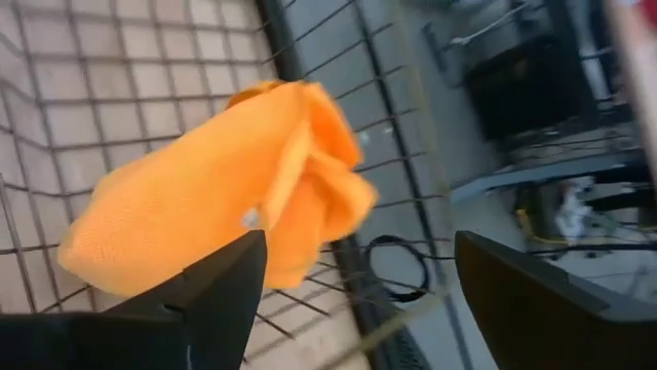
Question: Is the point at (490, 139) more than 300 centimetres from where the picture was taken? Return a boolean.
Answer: false

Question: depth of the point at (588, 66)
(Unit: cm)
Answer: 190.6 centimetres

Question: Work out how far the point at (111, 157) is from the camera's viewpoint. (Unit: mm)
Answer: 212 millimetres

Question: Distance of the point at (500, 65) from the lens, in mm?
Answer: 2080 millimetres

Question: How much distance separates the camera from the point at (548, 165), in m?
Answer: 1.875 metres

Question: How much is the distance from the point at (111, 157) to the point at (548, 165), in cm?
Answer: 215.8 centimetres

